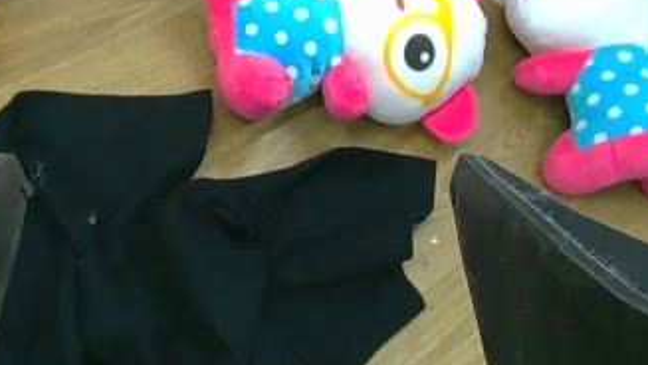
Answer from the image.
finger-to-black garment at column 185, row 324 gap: 263 millimeters
